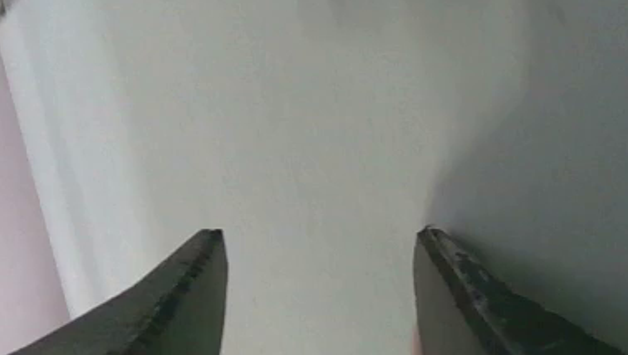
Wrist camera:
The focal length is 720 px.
Of the two, pixel 60,158 and pixel 291,98, which one is farther back?
Pixel 60,158.
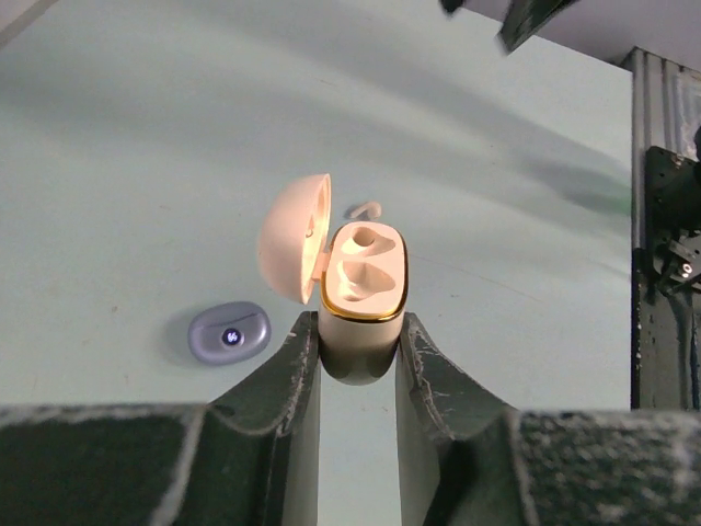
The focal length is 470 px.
Of the two, pixel 658,487 and pixel 597,270, which one is farther back?
Pixel 597,270.
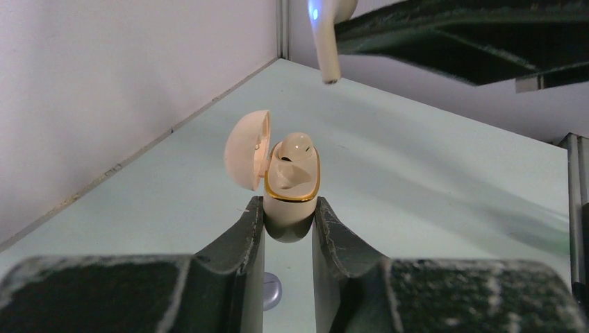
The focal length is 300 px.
Of the two, pixel 267,102 and pixel 37,62, which one is farther back?
Pixel 267,102.
